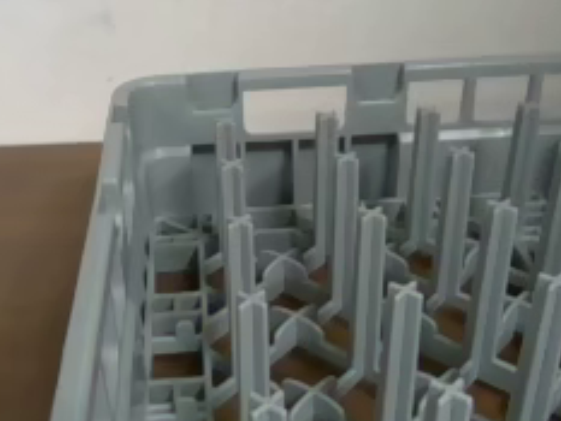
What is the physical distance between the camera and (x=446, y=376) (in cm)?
35.2

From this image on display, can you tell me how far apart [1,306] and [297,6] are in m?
0.310

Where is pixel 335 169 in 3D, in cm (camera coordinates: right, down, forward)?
(2.8, -2.1, 40.5)

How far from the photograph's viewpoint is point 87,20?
0.579 meters

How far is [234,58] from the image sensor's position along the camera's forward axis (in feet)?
1.977

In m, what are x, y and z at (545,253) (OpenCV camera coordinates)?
(0.132, 0.022, 0.403)

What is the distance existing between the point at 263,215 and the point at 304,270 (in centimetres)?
7.2

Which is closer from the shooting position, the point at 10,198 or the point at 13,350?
the point at 13,350

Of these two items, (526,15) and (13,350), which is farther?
(526,15)

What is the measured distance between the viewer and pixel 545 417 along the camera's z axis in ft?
0.996

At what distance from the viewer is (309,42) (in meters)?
0.601

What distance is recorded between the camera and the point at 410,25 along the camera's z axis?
600mm

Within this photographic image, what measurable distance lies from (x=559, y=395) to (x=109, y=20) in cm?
41.1

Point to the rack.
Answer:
(427, 275)

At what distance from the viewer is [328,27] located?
59.6 cm

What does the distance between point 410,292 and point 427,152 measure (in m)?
0.199

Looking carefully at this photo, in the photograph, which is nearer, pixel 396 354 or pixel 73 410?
pixel 73 410

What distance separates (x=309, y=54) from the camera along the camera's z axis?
0.605m
